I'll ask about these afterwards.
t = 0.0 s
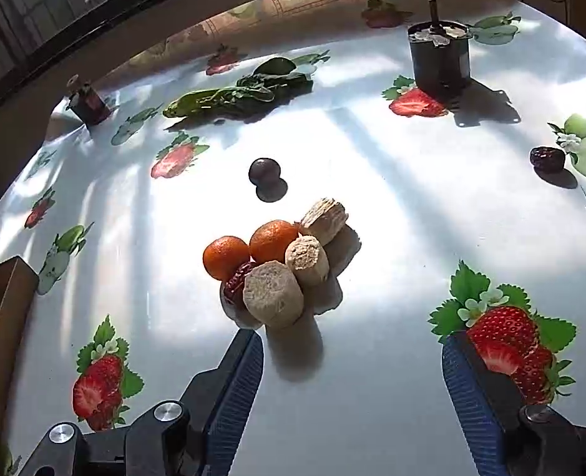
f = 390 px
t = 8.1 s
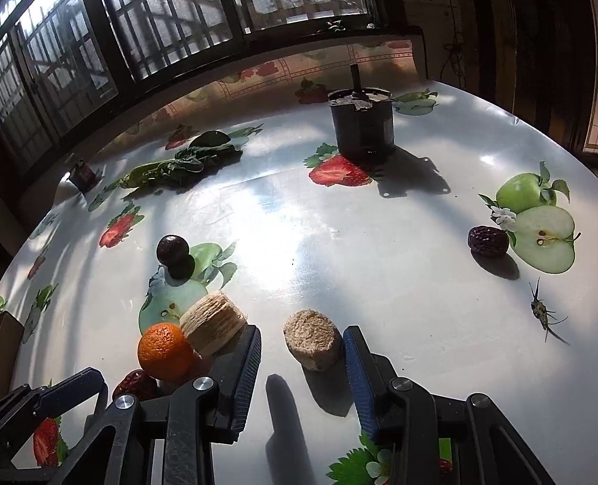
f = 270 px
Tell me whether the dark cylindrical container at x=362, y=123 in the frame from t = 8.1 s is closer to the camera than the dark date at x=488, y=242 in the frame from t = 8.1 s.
No.
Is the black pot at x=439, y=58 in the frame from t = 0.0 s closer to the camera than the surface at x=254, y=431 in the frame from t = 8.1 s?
No.
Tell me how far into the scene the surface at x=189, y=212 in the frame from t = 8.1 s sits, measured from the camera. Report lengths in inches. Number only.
9.6
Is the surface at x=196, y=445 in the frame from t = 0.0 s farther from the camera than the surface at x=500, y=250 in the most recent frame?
No.
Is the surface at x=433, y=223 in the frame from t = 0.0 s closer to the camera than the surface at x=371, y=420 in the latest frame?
No.
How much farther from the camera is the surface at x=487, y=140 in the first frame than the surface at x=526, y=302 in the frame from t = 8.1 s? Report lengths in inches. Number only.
6.3
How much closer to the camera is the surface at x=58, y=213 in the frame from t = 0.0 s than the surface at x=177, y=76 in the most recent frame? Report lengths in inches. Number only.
18.4
